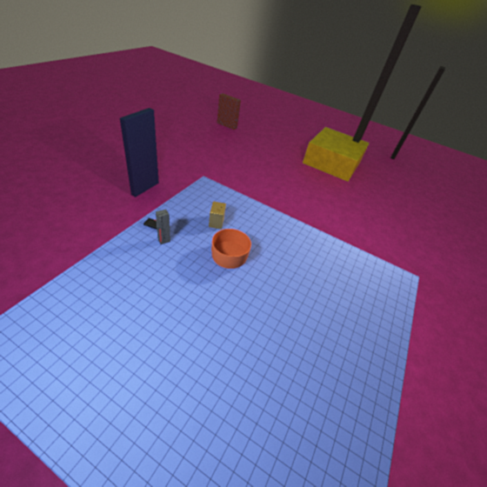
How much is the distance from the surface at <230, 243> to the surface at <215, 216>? around 4.0 inches
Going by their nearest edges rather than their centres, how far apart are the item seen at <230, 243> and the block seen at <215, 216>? around 2.3 inches
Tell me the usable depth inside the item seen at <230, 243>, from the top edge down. around 2.0 inches
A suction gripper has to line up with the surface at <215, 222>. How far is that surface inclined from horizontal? around 90 deg
